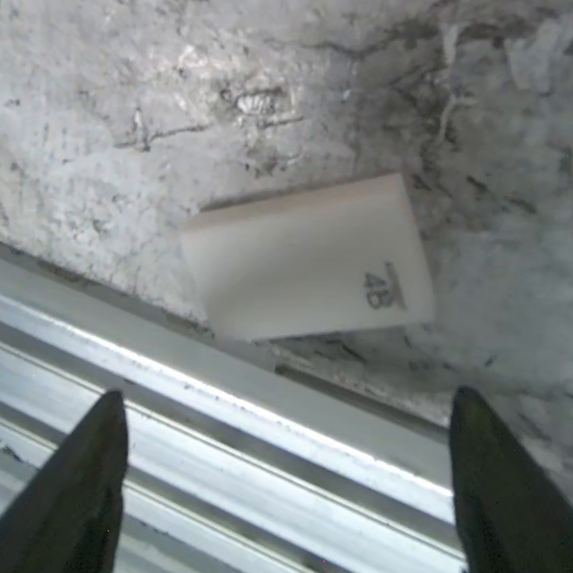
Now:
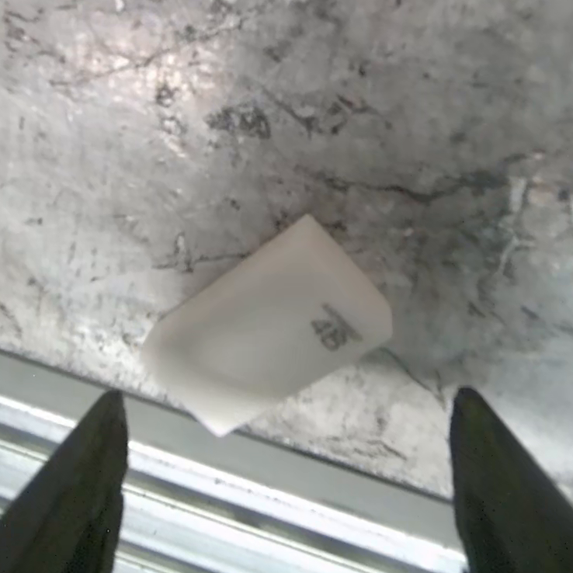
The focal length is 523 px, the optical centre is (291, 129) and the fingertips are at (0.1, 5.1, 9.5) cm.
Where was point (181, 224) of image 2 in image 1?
[136, 98]
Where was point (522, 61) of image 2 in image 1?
out of view
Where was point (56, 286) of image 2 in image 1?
[34, 170]
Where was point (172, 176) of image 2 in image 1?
[126, 47]
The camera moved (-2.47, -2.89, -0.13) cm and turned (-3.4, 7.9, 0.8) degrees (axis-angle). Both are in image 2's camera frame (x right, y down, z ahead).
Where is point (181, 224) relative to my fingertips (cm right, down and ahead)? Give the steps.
Match in image 1: (136, 98)
Lens distortion: small
Corrected for the turn = (136, 98) rotated by (3.4, -7.9, -0.8) degrees = (52, 67)
Shift in y = 67 - 224 = -157 px
Pixels from centre = 67 - 129 = -62 px
Depth = (focal length * move down - pixels from centre * move ahead) / shift = (523 * (-2.89) - (-62) * (-0.13)) / (-157) = (-1511.47 - 8.06) / (-157) = -1519.53 / (-157) = 9.7 cm
Right of the camera ≈ -2.0 cm
Down from the camera ≈ 1.6 cm
Offset = (right, down, depth) - fingertips = (-2.0, 1.6, 9.7) - (0.1, 5.1, 9.5) = (-2.1, -3.5, 0.2) cm
Between the fingers? no
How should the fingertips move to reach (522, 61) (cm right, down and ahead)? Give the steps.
Match in image 1: out of view, so can't triangulate
Depth by eye ≈ 8.1 cm
Right of the camera = (x - centre x) * depth / focal length = (522 - 291) * 8.1 / 523 = 3.6 cm
Down from the camera = (y - centre y) * depth / focal length = (61 - 129) * 8.1 / 523 = -1.1 cm
Offset = (right, down, depth) - fingertips = (3.6, -1.1, 8.1) - (0.1, 5.1, 9.5) = (3.5, -6.2, -1.4) cm
Between the fingers? no
